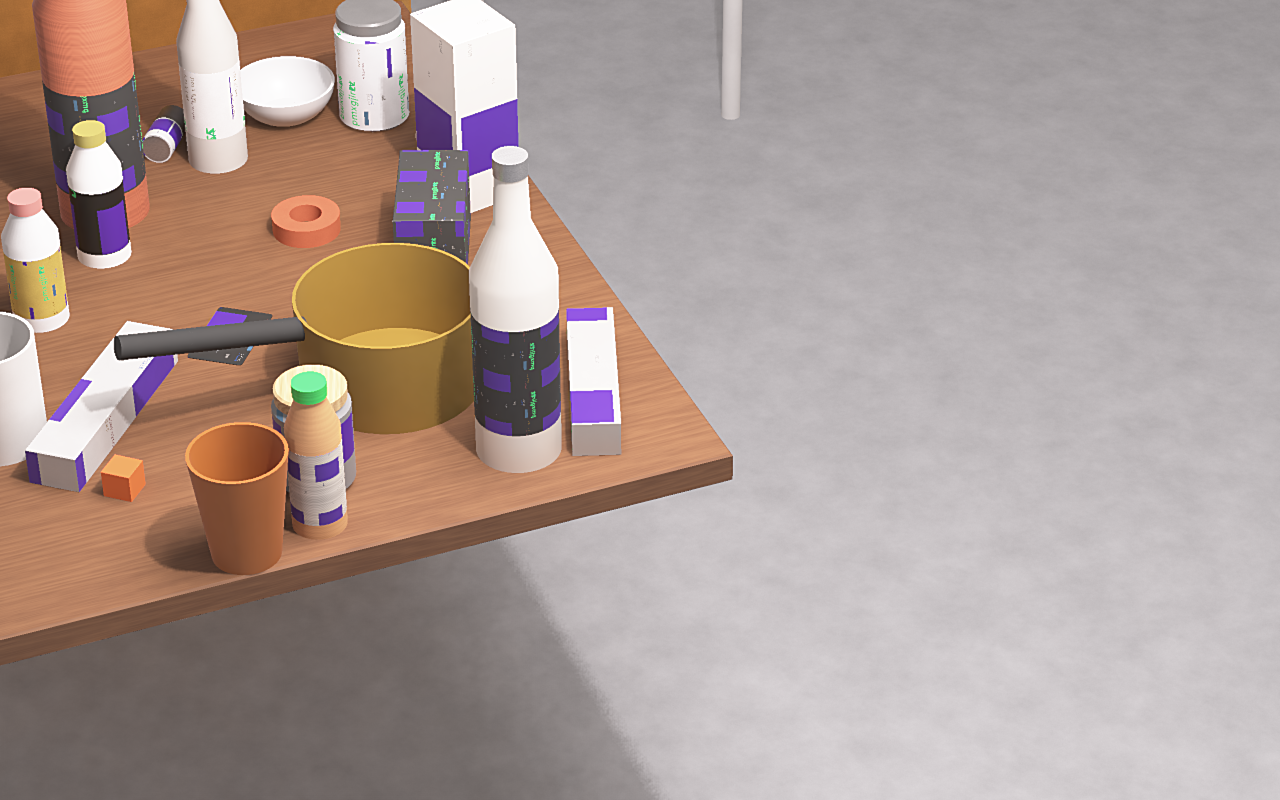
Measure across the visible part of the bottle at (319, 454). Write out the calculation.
Real span ≈ 4.5 cm
Opposite edges: (288, 457), (342, 453)
Span in pixels = √((342 − 288)² + (457 − 453)²) = 54 px
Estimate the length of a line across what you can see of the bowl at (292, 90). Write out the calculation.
Real span ≈ 9.5 cm
Opposite edges: (242, 95), (333, 87)
Span in pixels = √((333 − 242)² + (95 − 87)²) = 91 px
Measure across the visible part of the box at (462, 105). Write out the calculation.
Real span ≈ 10.3 cm
Opposite edges: (415, 108), (516, 103)
Span in pixels = √((516 − 415)² + (108 − 103)²) = 101 px
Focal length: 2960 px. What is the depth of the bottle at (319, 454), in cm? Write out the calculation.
Depth = focal length × real span / span in pixels = 2960 × 4.5 / 54 = 246.7 cm
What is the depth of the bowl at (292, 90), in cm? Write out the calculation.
Depth = focal length × real span / span in pixels = 2960 × 9.5 / 91 = 309.0 cm
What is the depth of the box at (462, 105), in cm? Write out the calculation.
Depth = focal length × real span / span in pixels = 2960 × 10.3 / 101 = 301.9 cm
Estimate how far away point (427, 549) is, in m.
2.536
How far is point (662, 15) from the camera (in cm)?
465.5
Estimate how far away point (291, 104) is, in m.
3.100
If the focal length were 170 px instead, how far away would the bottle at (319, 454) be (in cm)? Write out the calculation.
Depth = focal length × real span / span in pixels = 170 × 4.5 / 54 = 14.2 cm
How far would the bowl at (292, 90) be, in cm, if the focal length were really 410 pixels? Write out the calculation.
Depth = focal length × real span / span in pixels = 410 × 9.5 / 91 = 42.8 cm
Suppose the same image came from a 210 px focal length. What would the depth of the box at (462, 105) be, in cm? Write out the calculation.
Depth = focal length × real span / span in pixels = 210 × 10.3 / 101 = 21.4 cm
